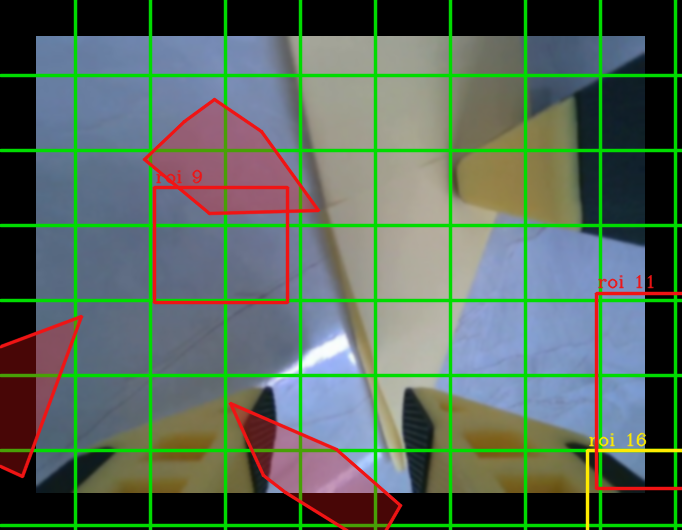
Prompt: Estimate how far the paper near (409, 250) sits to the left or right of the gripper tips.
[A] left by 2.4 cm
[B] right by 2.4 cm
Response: [B]

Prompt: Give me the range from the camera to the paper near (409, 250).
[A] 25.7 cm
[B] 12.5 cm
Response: [B]

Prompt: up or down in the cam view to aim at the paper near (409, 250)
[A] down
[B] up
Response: [B]

